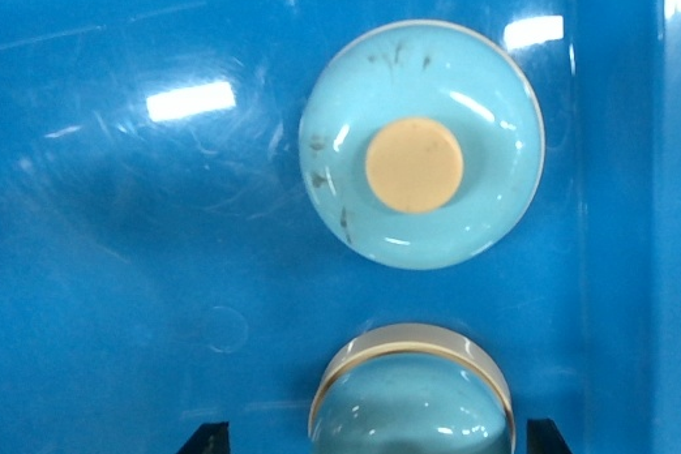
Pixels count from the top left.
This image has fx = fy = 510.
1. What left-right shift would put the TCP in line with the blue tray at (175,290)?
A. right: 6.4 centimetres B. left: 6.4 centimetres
B
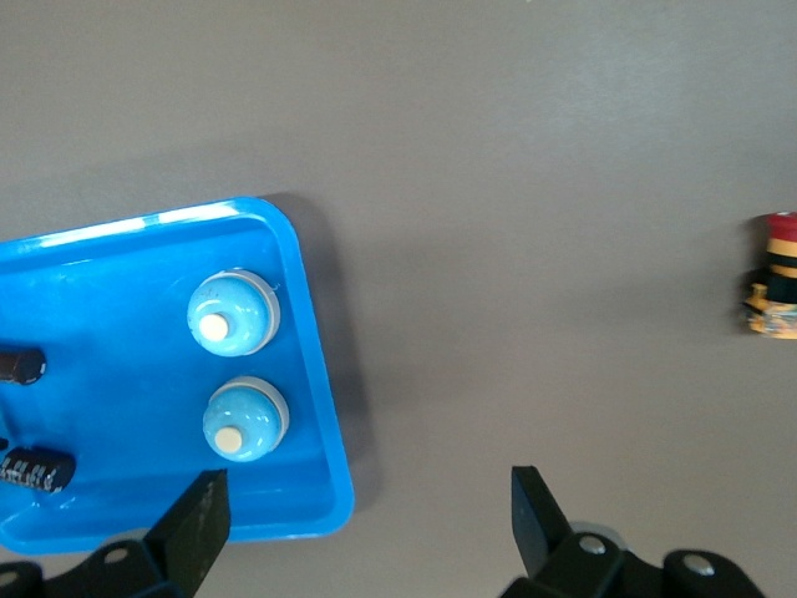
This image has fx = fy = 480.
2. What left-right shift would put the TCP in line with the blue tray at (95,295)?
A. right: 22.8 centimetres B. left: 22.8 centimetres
B
